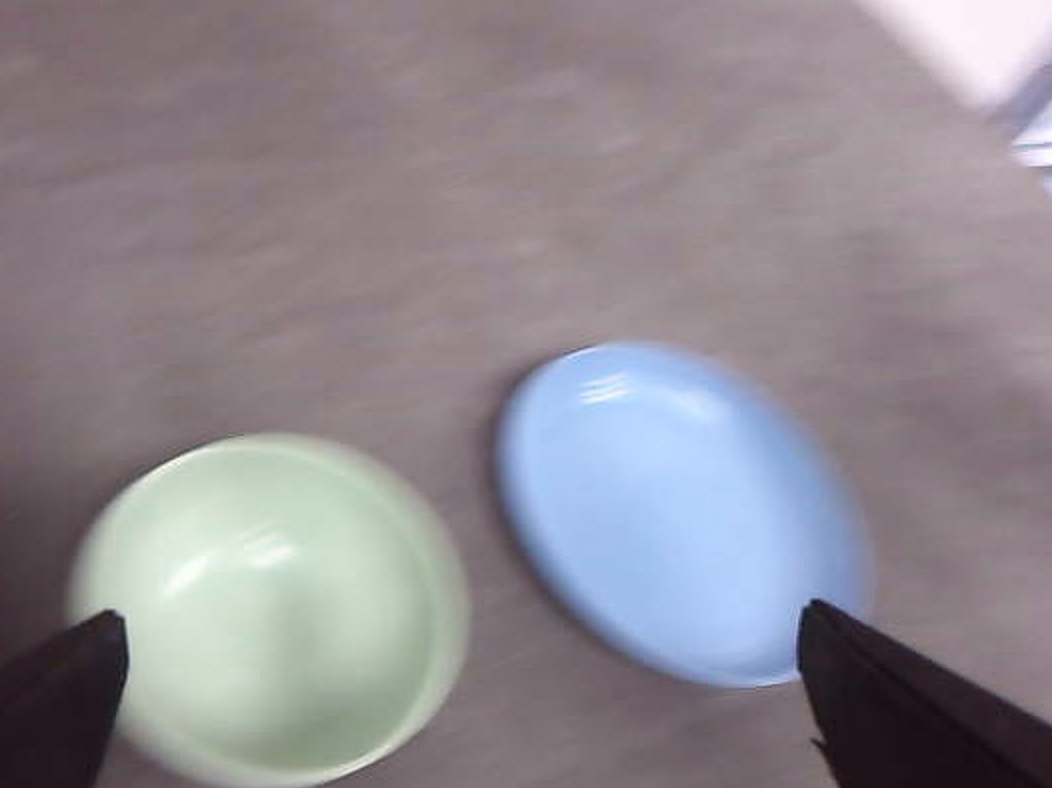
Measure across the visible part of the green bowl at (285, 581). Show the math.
Physical size ≈ 13.6 cm
Edge pixels: (205, 447), (345, 774)
Apparent size = √((345 − 205)² + (774 − 447)²) = 356 px
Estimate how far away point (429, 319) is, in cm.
52.3
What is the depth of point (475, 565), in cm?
43.9
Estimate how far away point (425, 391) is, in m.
0.491
